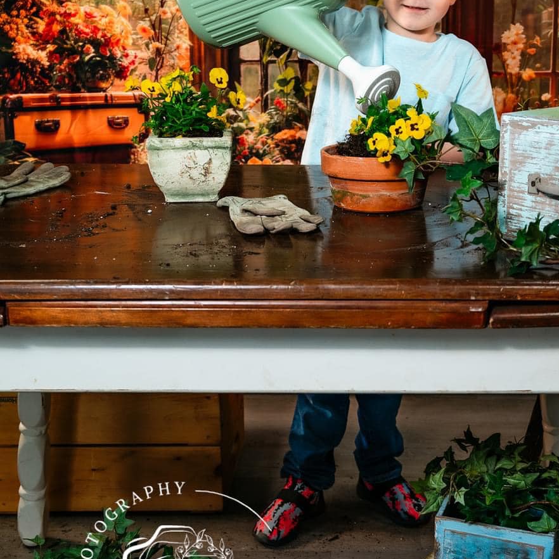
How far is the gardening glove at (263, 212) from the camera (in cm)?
134.5
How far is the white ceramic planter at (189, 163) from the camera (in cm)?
146.9
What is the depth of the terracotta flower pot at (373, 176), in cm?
143.0
